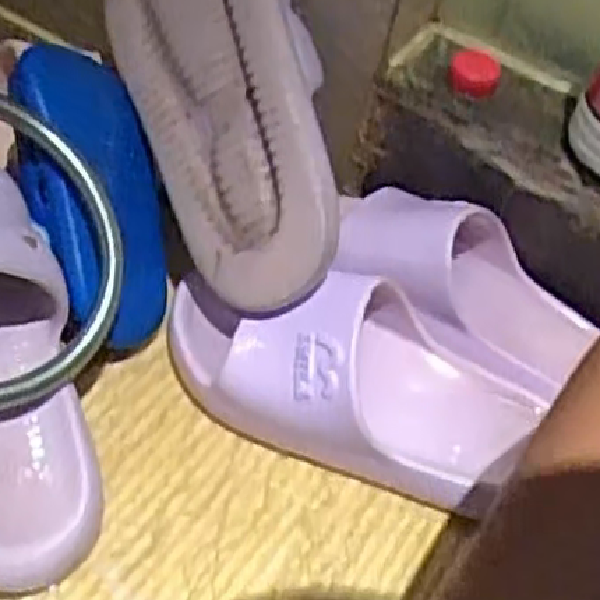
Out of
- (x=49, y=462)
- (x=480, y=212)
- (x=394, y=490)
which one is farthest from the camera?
(x=480, y=212)

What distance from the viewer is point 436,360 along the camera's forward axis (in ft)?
1.861

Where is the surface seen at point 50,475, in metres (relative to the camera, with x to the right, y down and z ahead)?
(-0.125, 0.087, 0.492)

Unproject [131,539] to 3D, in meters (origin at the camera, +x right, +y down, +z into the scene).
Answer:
(-0.087, 0.124, 0.514)

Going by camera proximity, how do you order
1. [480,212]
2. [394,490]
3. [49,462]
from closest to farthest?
[49,462]
[394,490]
[480,212]

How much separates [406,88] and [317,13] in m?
0.089

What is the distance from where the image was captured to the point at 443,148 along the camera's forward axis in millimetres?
596

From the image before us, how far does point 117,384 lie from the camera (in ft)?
1.854

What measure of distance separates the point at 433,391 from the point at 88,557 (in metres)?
0.200

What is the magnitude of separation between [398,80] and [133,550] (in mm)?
314

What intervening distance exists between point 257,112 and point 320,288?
102 mm

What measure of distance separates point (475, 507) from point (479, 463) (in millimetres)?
25

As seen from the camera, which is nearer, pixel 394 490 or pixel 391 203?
pixel 394 490

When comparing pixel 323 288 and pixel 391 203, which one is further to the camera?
pixel 391 203

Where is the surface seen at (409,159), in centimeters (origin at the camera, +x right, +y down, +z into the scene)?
(6.8, -8.7, 61.6)

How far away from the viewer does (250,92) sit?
0.535 metres

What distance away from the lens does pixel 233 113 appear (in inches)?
21.34

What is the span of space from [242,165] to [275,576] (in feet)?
0.710

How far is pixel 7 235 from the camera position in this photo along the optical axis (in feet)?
1.571

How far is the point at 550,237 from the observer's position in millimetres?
603

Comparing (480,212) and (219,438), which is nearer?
(219,438)

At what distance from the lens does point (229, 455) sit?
21.65 inches

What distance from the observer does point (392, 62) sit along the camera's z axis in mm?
610
